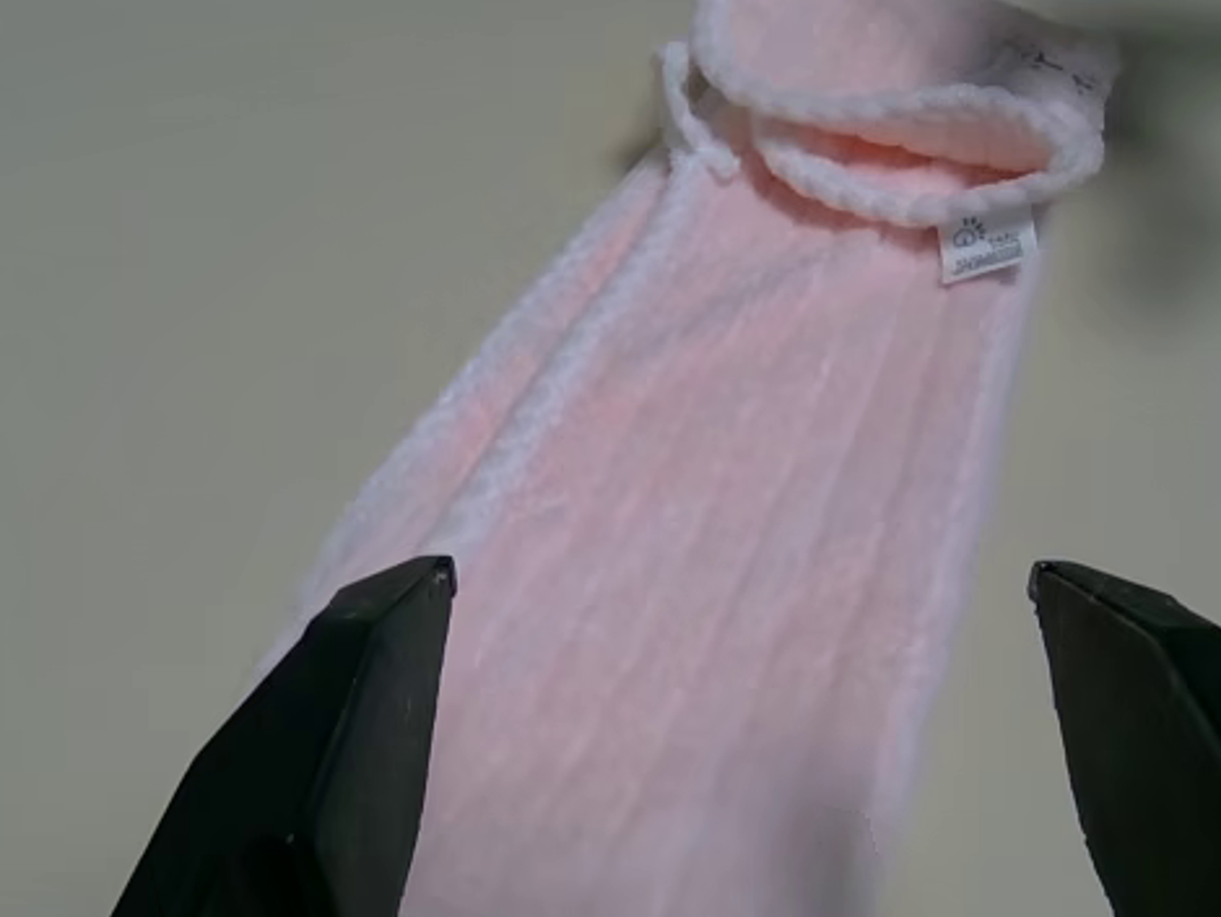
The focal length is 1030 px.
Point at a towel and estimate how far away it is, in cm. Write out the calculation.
Pixel: (726, 507)
Opposite edges: (430, 408), (966, 574)
Span in pixels = √((966 - 430)² + (574 - 408)²) = 561 px
Actual span ≈ 13.1 cm
Distance = focal length · actual span / span in pixels = 1030 · 13.1 / 561 = 24.1 cm
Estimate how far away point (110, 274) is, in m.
0.284
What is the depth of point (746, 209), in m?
0.302
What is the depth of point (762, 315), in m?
0.270
